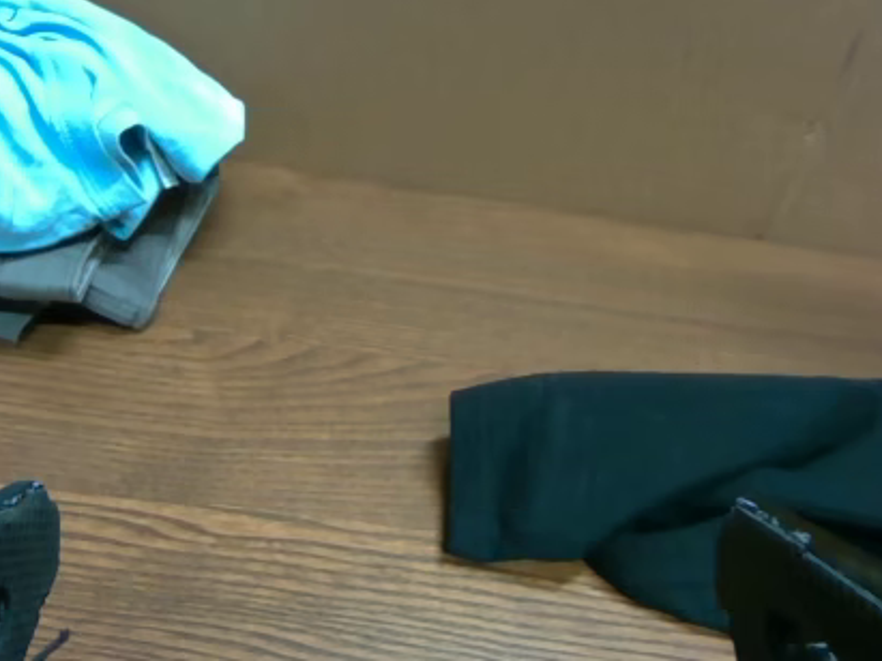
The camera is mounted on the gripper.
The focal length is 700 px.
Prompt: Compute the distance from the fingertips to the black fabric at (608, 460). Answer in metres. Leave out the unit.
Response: 0.238

